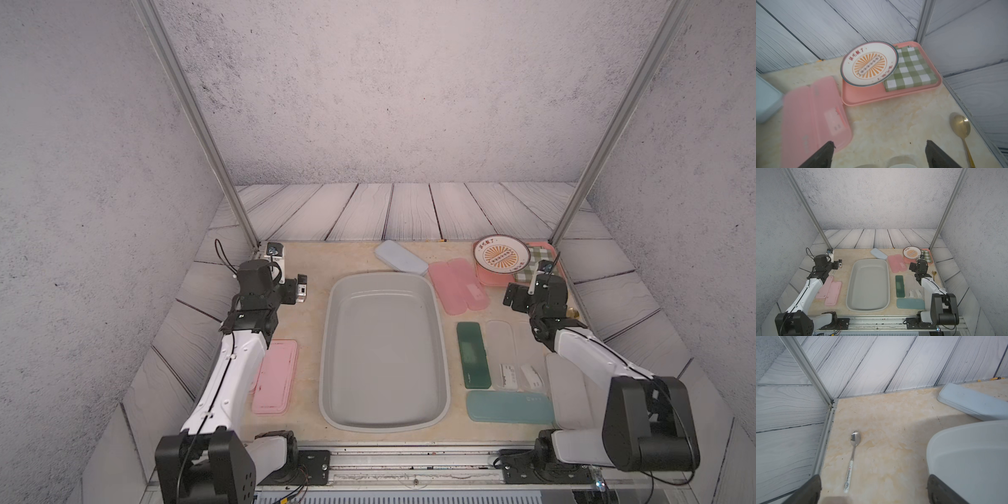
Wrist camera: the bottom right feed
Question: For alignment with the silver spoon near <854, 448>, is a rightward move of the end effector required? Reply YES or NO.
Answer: NO.

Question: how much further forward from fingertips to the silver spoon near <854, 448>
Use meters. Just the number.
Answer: 0.210

